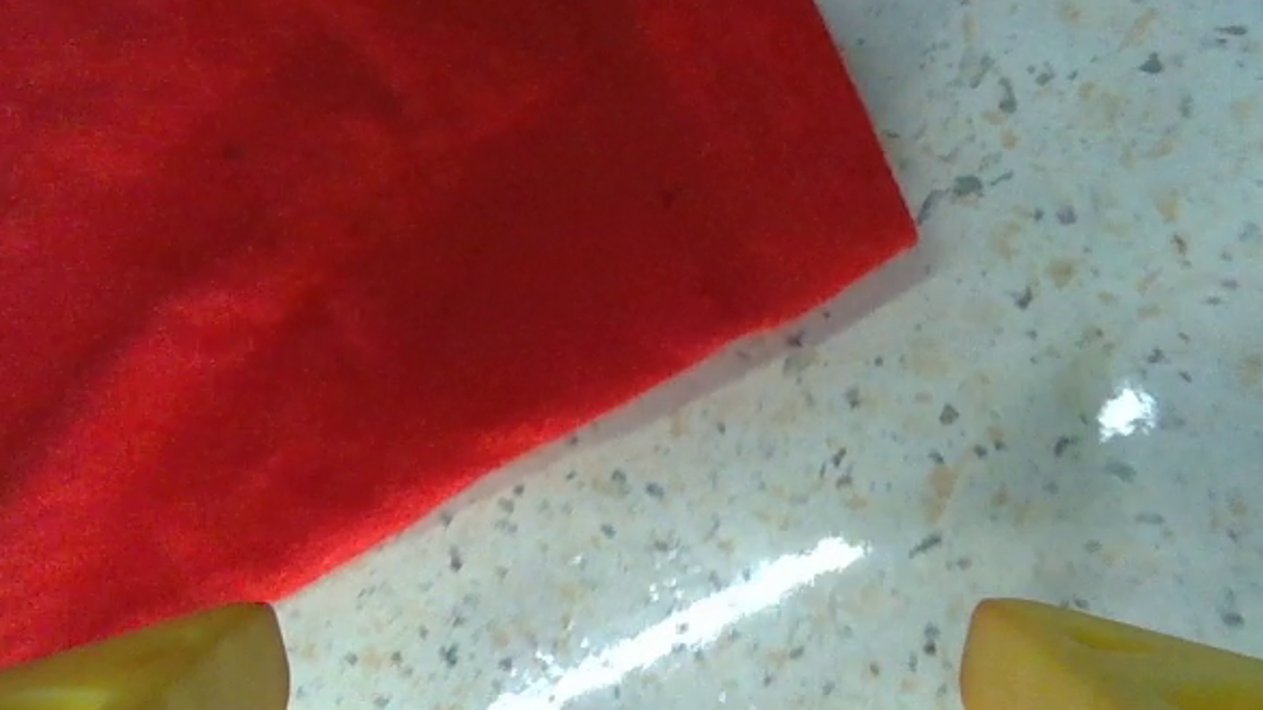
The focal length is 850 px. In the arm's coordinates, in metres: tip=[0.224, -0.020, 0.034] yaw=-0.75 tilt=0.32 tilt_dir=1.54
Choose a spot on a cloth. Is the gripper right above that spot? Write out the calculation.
Cloth: pixel (359, 141)
Spot straight below the gripper: (660, 541)
Error right in the picture ≈ -0.038 m
Error up in the picture ≈ 0.054 m
Picture right, in the arm's axes = (cos(yaw), sin(yaw)) = (cos(-0.75), sin(-0.75)) = (0.732, -0.682)
Picture up, in the arm's axes = (-sin(yaw), cos(yaw)) = (0.682, 0.732)
Move = error right × picture right + error up × picture up = -0.038 × (0.732, -0.682) + 0.054 × (0.682, 0.732) = (0.009, 0.065) m
Target = tip + move = (0.224, -0.020) + (0.009, 0.065) = (0.233, 0.045) m
Length of the move = √(0.009² + 0.065²) = 0.066 m
Lined up (within 0.02 m)? 0.066 ≥ 0.02, so no
